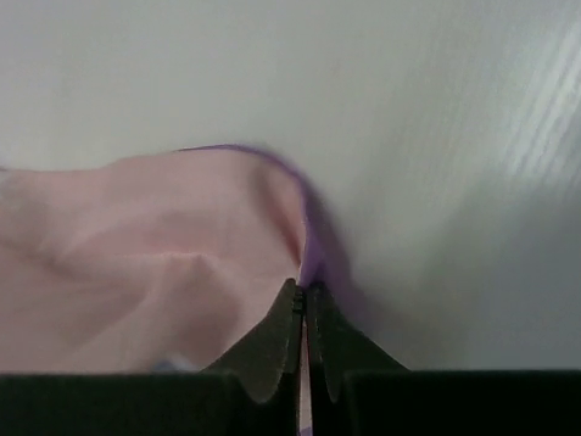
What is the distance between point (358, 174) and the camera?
0.511ft

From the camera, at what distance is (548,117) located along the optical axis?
0.124 m

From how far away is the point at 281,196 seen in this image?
6.73 inches

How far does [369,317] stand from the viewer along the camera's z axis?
159 millimetres

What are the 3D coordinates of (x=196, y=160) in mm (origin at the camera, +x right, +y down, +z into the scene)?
(-35, -22, 184)

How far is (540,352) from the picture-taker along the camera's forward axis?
13.1 cm

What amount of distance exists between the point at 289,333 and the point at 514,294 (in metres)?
0.072

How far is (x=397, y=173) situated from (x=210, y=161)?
71 millimetres

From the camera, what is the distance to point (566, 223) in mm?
124

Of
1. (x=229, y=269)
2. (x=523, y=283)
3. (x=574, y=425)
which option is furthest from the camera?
(x=229, y=269)

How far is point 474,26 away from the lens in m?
0.131

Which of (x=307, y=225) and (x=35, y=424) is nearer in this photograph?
(x=35, y=424)

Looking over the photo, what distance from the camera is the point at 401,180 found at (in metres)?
0.148

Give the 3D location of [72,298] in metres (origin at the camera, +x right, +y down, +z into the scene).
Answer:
(-0.096, 0.036, 0.214)

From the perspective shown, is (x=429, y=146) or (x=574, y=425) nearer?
(x=574, y=425)

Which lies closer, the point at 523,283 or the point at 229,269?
the point at 523,283

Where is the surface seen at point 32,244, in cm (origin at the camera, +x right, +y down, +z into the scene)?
(-12.5, 1.3, 23.6)

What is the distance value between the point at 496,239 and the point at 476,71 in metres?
0.048

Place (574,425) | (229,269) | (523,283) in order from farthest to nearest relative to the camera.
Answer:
(229,269) → (523,283) → (574,425)

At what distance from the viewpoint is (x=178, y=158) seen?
0.624 ft

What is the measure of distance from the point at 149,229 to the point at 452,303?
120 millimetres

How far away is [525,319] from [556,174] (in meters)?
0.041

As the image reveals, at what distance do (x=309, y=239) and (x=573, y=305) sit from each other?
0.081m
